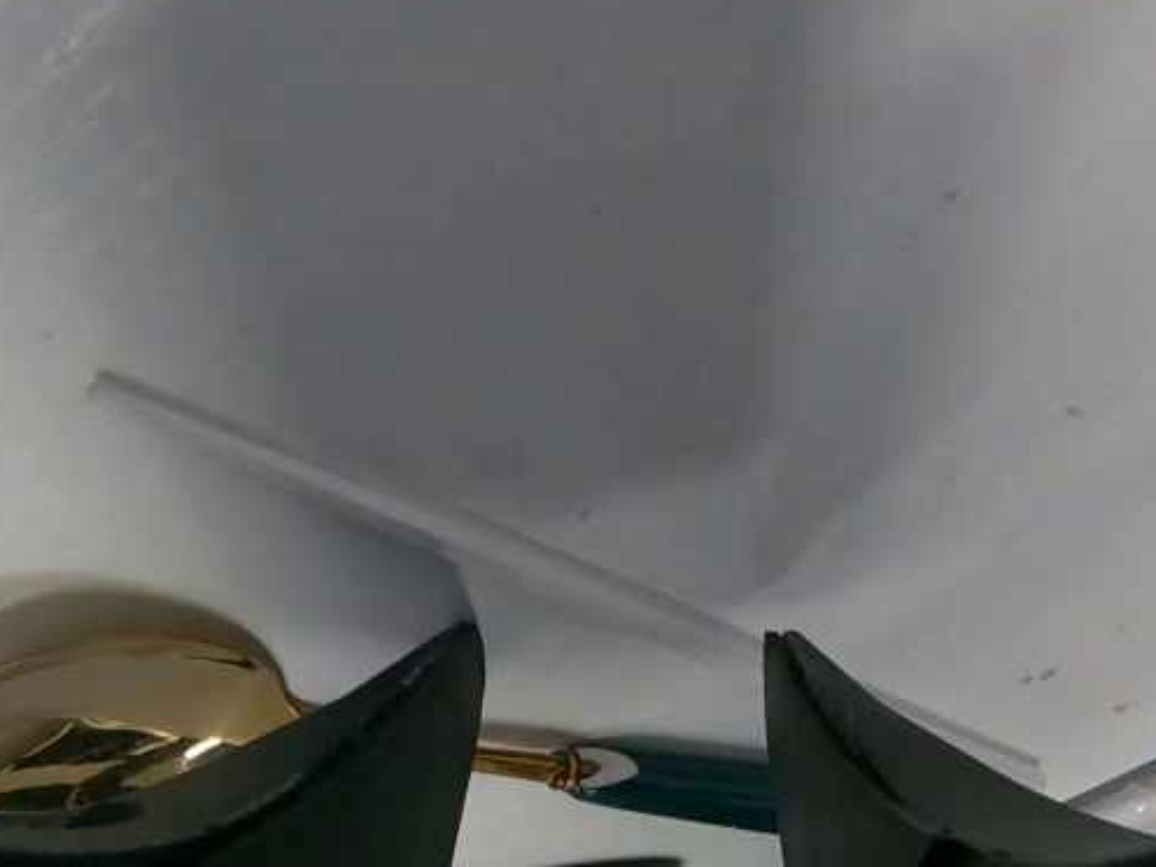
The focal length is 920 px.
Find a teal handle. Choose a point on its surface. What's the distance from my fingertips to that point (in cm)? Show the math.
Where the fingertips would meet: pixel (617, 646), depth: about 14.9 cm
Teal handle: pixel (674, 786), depth: about 18.9 cm
Ahead = object depth - fingertip depth = 18.9 - 14.9 = 4.0 cm
Right of the fingertips: about 1.0 cm
Down from the fingertips: about 3.4 cm
Straight-line distance = sqrt(ahead^2 + right^2 + down^2) = sqrt(4.0^2 + 1.0^2 + 3.4^2) = 5.3 cm
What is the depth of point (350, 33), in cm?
8.3
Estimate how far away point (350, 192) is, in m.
0.094
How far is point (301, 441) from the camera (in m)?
0.114
